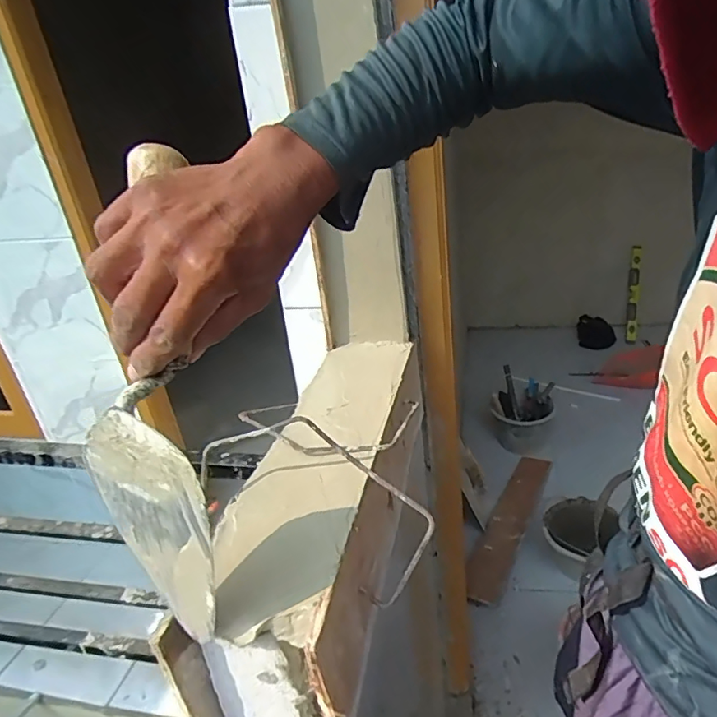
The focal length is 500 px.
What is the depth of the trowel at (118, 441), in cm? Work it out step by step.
Edge pixels: (150, 144), (181, 628)
Actual size ≈ 28.4 cm
Size in the image = √((181 - 150)² + (628 - 144)²) = 485 px
Distance = focal length · actual size / size in the image = 500 · 28.4 / 485 = 29.3 cm
